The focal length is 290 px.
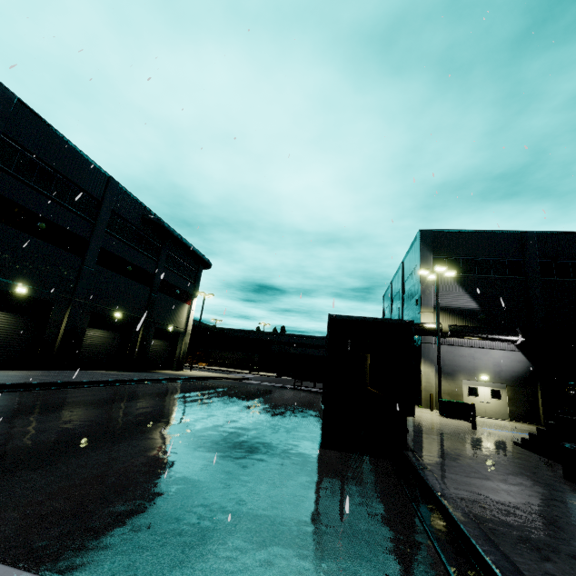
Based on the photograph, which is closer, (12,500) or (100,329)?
(12,500)

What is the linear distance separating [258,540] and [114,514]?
2.05m

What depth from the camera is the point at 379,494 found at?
5724 mm

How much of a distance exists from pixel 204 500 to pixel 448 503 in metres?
4.08

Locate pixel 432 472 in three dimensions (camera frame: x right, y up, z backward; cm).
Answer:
(325, -415, -650)

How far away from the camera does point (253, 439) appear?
881 centimetres

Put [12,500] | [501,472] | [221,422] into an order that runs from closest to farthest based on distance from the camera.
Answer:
[12,500]
[501,472]
[221,422]

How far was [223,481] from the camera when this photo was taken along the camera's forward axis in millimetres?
5520

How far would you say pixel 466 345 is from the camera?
75.0 ft

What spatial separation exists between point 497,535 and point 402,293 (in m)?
30.2

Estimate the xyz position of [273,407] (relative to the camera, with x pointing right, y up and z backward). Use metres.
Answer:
(-0.75, -6.49, -15.77)

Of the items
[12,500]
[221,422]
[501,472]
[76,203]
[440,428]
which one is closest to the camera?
[12,500]

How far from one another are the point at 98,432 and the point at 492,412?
24925mm

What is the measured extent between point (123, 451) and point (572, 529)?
332 inches

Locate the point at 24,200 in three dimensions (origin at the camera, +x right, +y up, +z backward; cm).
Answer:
(-1565, 520, -1736)

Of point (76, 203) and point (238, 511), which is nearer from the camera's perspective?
point (238, 511)

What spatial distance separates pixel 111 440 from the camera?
23.8 ft

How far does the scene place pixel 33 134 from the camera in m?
17.6

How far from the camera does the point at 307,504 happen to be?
16.3 ft

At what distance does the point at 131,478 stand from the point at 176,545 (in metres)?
2.26

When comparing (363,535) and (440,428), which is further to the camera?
(440,428)

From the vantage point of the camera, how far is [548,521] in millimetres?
4702

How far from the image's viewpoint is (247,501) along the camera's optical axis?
16.0 feet
